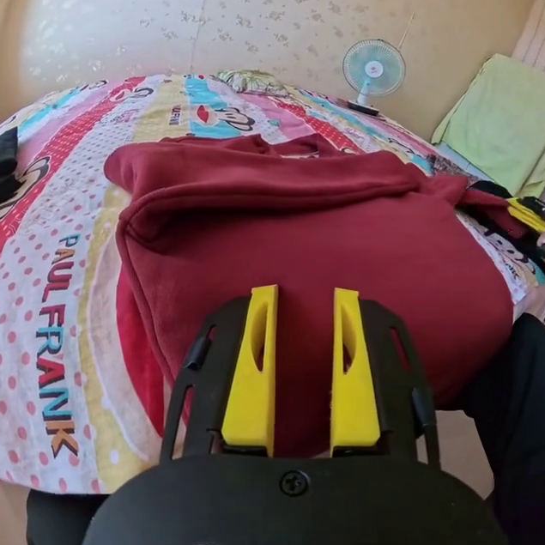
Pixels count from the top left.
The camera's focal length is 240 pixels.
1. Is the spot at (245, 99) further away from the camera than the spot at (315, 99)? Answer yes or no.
No.
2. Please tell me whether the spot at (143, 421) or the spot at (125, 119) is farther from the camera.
The spot at (125, 119).
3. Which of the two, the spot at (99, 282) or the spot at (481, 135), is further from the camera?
The spot at (481, 135).
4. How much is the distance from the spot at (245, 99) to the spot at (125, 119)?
22.5 inches.
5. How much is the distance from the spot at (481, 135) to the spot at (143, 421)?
107.9 inches.
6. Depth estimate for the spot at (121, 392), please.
5.0 inches.
